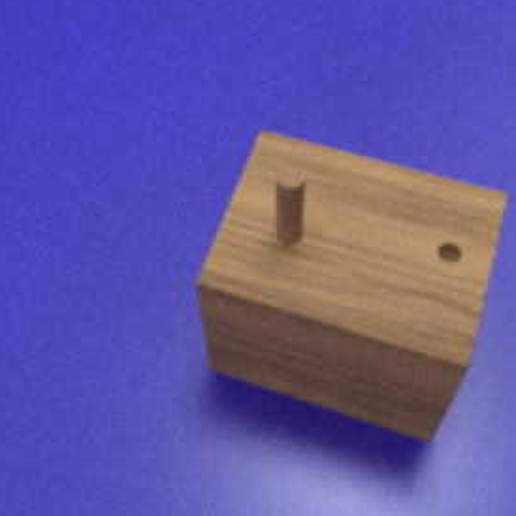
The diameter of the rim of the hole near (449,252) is 0.7 cm.
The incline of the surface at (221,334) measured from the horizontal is 90°.
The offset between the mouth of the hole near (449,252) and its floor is 0.5 cm.
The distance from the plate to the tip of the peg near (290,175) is 3.1 cm.
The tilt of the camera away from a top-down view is 28°.
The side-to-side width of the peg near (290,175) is 0.8 cm.
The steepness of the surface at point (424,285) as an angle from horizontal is 0°.
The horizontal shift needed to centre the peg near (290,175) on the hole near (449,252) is 4.7 cm.
